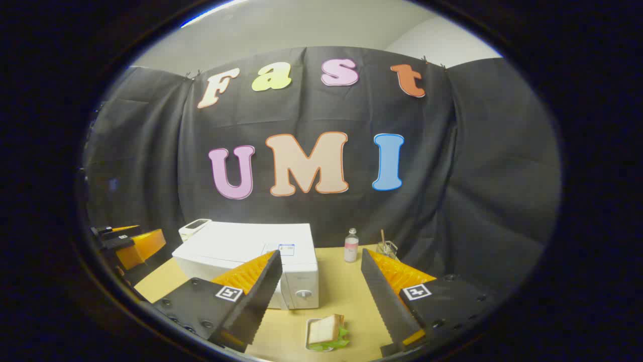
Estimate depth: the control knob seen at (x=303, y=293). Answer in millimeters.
328 mm.
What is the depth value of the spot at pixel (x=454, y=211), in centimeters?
64.3 cm.
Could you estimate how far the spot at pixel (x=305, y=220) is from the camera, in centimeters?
75.7 cm.
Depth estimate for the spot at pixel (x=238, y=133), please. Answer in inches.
26.2 in.
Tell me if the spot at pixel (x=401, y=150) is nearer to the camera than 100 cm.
Yep.
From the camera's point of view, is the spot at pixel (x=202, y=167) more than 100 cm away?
Nope.
